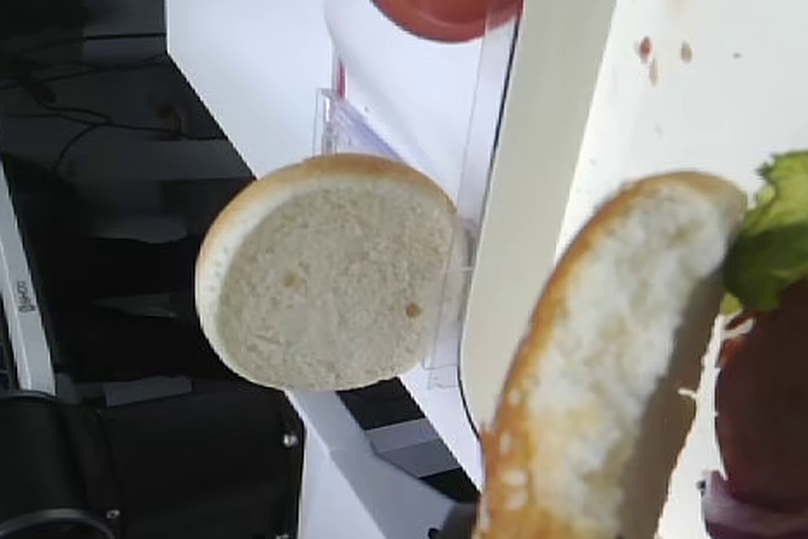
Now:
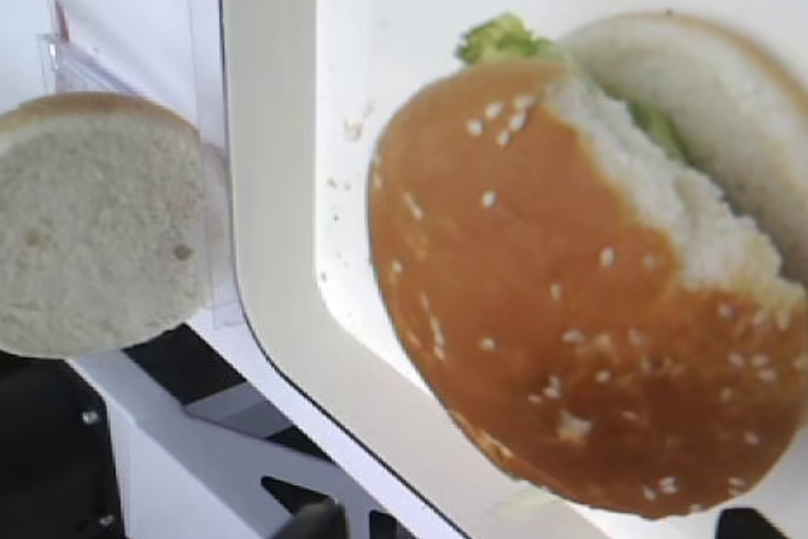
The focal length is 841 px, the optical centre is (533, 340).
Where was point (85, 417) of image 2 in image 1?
[286, 439]
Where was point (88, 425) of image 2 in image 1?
[286, 447]
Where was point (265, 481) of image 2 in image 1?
[430, 532]
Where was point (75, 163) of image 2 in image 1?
[340, 217]
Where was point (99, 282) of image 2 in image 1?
[335, 327]
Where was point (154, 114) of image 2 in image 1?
[417, 182]
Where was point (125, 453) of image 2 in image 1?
[312, 480]
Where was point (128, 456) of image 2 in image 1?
[314, 484]
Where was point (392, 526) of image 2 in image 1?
out of view
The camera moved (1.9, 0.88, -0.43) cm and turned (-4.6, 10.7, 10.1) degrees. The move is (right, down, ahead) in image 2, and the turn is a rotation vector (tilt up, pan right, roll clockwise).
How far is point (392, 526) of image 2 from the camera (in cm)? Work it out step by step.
In image 1: out of view, so can't triangulate
Depth by eye ~ 52.3 cm
